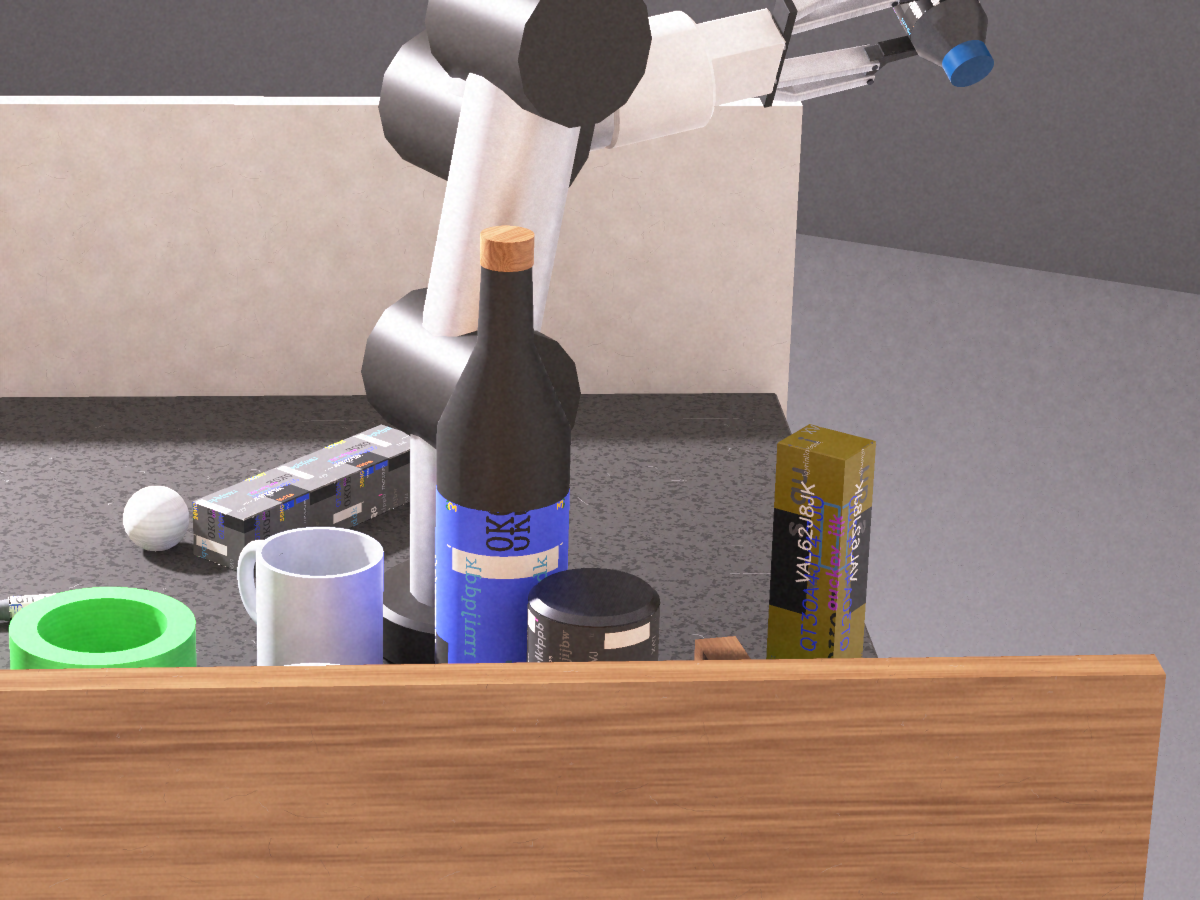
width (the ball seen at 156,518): 0.04 m
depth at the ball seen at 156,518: 2.07 m
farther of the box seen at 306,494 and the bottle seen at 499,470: the box
